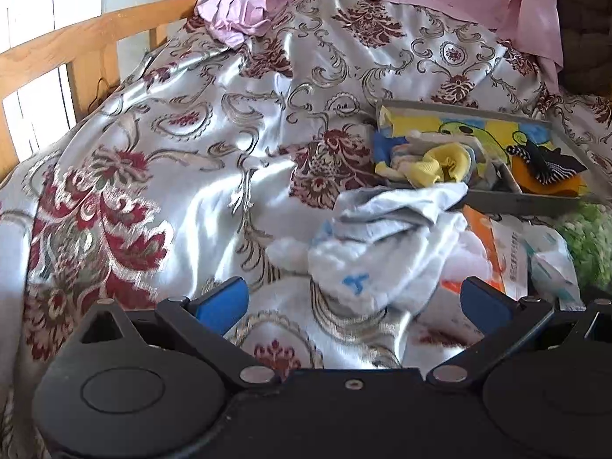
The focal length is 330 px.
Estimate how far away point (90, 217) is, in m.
0.186
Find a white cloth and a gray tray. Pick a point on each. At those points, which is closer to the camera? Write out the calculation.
White cloth: at (386, 245), depth ~ 24.6 cm
Gray tray: at (486, 201), depth ~ 35.4 cm
Comparison: 24.6 < 35.4
Closer to the camera: white cloth
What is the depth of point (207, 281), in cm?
22.3
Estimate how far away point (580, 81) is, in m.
0.686
